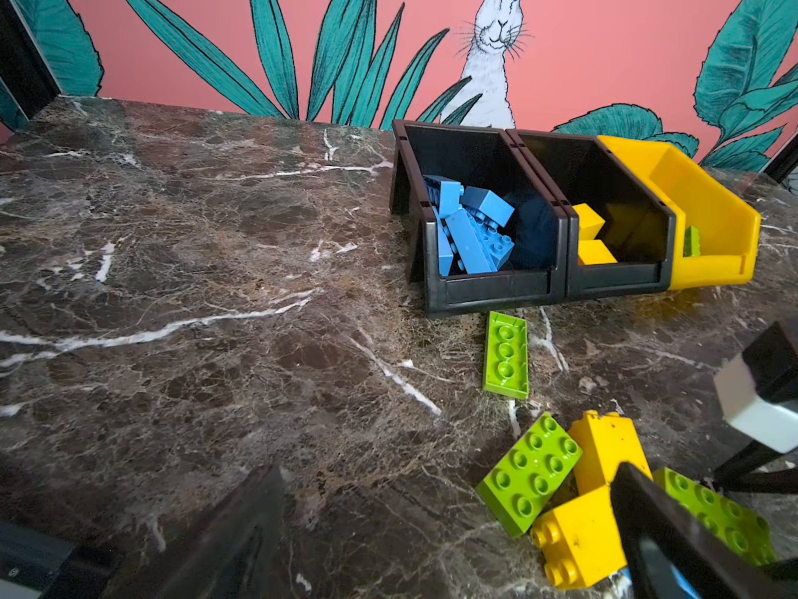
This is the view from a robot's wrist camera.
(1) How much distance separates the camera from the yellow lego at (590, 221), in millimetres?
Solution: 358 mm
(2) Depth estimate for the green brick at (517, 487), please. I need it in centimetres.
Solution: 19.1 cm
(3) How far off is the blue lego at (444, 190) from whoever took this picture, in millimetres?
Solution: 307 mm
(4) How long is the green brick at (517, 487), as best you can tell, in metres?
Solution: 0.065 m
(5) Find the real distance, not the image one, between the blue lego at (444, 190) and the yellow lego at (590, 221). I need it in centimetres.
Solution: 16.5 cm
